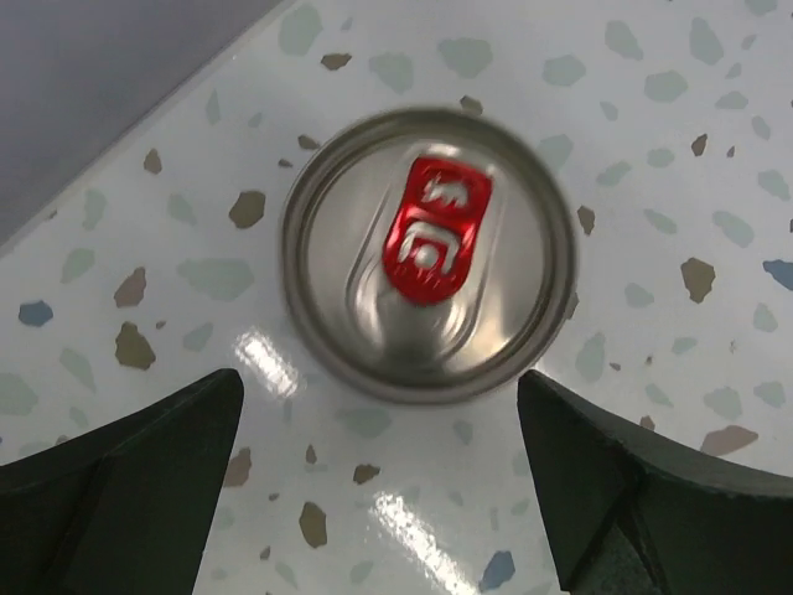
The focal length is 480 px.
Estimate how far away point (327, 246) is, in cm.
21.5
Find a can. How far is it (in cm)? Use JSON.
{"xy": [430, 254], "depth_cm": 20.4}
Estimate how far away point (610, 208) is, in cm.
21.3
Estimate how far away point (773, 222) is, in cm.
21.2
